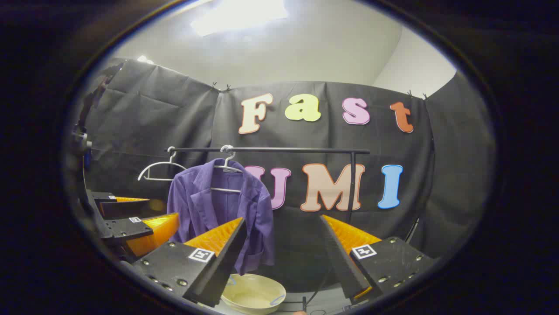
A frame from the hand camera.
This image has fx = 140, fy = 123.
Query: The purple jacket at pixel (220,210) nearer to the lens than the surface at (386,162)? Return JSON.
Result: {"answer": true}
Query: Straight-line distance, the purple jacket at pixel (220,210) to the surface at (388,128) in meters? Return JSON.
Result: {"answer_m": 1.048}
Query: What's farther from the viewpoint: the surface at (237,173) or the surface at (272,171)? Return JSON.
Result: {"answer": "surface at (272,171)"}
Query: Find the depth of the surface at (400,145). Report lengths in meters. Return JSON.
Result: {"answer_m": 0.643}
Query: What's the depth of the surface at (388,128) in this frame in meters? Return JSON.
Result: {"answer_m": 0.678}
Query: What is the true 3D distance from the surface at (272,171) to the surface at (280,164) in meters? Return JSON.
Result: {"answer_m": 0.067}
